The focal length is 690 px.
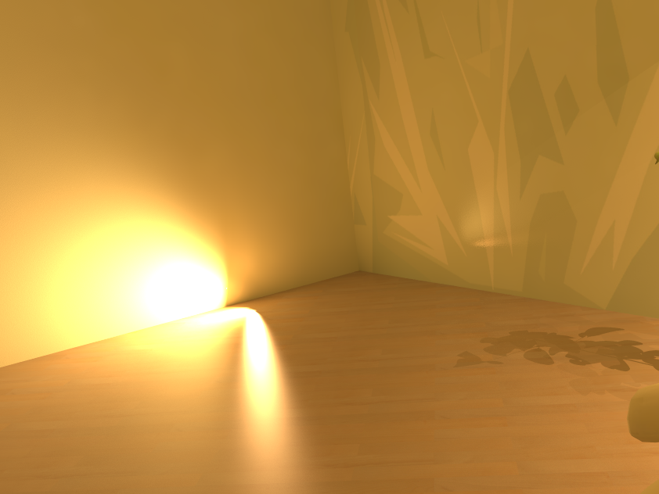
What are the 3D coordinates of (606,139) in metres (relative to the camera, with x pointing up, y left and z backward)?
(0.41, -1.06, -2.64)

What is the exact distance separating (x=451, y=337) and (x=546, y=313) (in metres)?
0.45

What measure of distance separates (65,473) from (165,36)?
212cm

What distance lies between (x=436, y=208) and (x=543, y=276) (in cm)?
69

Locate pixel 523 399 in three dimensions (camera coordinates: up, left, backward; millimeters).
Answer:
(-450, -573, -2031)

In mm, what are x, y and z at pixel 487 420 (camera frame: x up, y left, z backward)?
(-485, -441, -1916)

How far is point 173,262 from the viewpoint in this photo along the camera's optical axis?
340 cm

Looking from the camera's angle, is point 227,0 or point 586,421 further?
point 227,0

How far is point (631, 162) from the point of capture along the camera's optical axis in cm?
258

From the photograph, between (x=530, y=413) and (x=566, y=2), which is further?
(x=566, y=2)

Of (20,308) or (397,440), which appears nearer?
(397,440)

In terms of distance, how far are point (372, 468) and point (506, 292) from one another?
167cm

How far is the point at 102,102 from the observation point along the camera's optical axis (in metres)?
3.15

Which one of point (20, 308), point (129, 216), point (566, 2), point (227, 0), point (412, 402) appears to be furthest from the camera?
point (227, 0)

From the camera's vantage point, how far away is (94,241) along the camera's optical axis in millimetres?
3171

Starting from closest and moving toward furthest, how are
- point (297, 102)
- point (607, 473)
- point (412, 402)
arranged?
point (607, 473) < point (412, 402) < point (297, 102)

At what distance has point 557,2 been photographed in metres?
2.70

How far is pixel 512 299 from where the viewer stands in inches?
122

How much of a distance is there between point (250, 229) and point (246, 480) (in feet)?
6.63

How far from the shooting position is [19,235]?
299cm

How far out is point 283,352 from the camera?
8.97 feet

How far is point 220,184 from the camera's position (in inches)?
138

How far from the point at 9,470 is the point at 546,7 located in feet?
8.17
